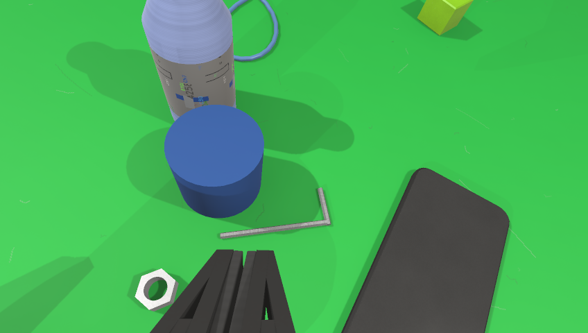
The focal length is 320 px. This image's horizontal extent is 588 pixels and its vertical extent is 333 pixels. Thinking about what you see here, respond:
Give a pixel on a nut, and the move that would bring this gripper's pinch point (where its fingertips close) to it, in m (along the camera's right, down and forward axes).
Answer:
(147, 284), offset (-0.072, 0.044, 0.103)

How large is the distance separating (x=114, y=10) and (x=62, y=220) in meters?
0.205

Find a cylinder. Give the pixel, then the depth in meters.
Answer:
[216, 159], 0.181 meters

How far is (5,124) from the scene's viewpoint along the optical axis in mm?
229

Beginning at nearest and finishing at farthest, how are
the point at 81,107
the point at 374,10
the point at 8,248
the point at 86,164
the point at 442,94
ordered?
the point at 8,248 → the point at 86,164 → the point at 81,107 → the point at 442,94 → the point at 374,10

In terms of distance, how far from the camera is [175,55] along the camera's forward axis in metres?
0.180

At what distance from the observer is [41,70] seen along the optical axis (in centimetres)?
25.6

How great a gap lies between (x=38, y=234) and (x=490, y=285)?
0.942 ft

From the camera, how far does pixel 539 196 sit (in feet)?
0.846

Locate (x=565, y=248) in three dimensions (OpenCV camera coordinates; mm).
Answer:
(202, 61, 238)

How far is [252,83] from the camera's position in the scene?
278mm

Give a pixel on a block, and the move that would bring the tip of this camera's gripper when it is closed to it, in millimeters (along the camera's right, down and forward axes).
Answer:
(443, 14), offset (165, -180, 247)

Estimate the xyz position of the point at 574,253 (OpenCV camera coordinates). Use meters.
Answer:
(0.207, 0.064, 0.237)

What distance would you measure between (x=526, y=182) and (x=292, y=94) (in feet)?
0.680

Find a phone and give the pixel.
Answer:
(433,262)

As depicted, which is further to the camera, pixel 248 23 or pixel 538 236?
pixel 248 23

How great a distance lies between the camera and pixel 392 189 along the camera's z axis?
24.4cm

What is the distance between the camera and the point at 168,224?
209mm

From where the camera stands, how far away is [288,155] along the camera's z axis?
0.247 m

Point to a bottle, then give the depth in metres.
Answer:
(192, 52), 0.179 metres

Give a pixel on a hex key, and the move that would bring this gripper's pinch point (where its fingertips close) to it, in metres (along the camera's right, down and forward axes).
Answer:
[285,227], offset (0.006, 0.017, 0.134)

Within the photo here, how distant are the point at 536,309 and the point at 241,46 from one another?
306 millimetres

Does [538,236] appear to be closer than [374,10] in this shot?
Yes
